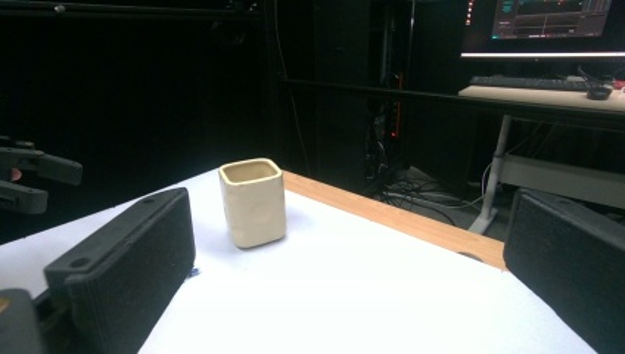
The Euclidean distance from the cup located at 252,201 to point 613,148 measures 1.94 m.
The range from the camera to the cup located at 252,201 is 0.43 m.
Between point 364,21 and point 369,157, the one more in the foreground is point 364,21.
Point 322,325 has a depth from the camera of 0.34 m.
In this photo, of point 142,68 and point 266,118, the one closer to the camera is point 142,68.
